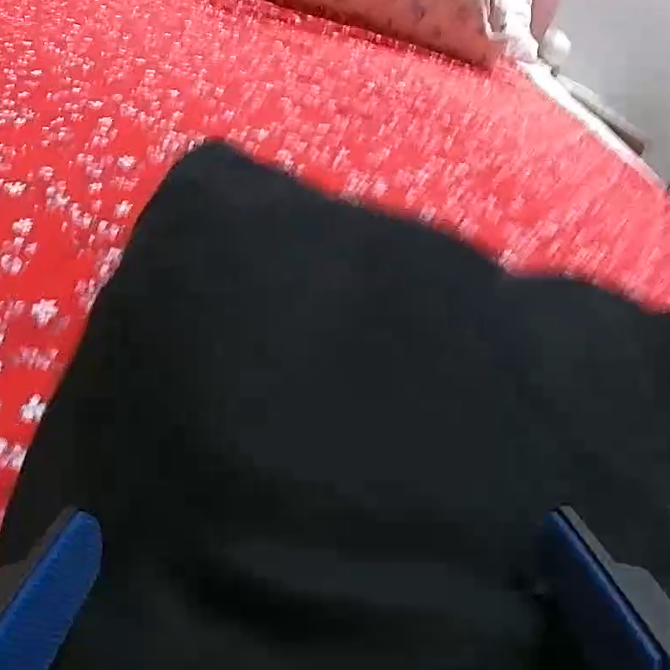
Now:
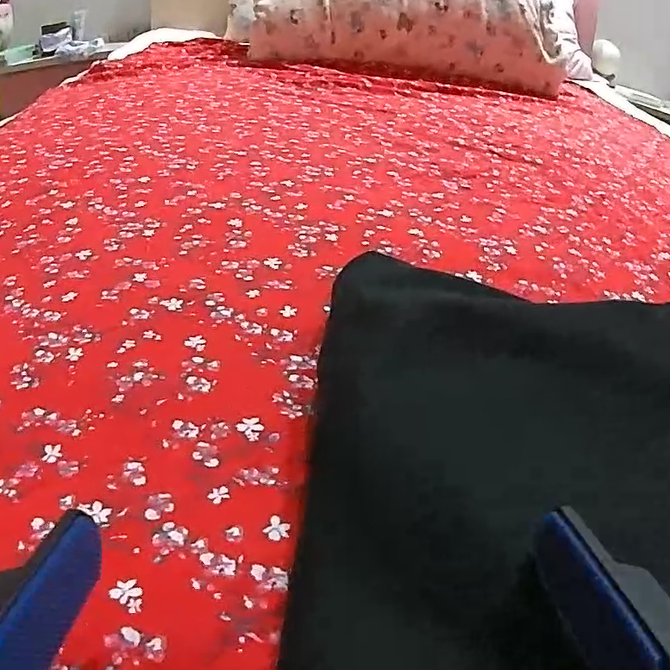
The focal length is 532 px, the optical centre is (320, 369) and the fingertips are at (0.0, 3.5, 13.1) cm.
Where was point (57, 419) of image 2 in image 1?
out of view
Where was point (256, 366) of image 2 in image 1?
[72, 254]
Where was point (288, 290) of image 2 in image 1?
[131, 187]
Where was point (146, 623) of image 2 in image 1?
out of view
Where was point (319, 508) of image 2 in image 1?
[63, 386]
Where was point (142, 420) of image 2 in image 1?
out of view
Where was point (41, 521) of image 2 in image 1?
out of view
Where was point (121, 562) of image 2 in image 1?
out of view
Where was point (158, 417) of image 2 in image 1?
out of view
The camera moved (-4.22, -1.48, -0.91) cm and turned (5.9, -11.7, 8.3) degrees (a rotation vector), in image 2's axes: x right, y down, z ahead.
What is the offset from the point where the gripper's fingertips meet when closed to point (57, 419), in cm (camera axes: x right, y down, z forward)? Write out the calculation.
Same point in image 1: out of view, so can't triangulate
Depth by eye: about 21.9 cm
Right of the camera: about -11.9 cm
Down from the camera: about 2.3 cm
Offset = (right, down, depth) - fingertips = (-11.9, 2.3, 21.9) - (0.0, 3.5, 13.1) = (-11.9, -1.2, 8.8) cm
Between the fingers? no
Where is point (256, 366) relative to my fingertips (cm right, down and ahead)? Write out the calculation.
Same point in image 1: (72, 254)
Lens distortion: too large to triangulate
Depth by eye: about 26.2 cm
Right of the camera = (x - centre x) * depth / focal length = (256 - 320) * 26.2 / 532 = -3.2 cm
Down from the camera = (y - centre y) * depth / focal length = (366 - 369) * 26.2 / 532 = -0.1 cm
Offset = (right, down, depth) - fingertips = (-3.2, -0.1, 26.2) - (0.0, 3.5, 13.1) = (-3.2, -3.6, 13.1) cm
Between the fingers? no
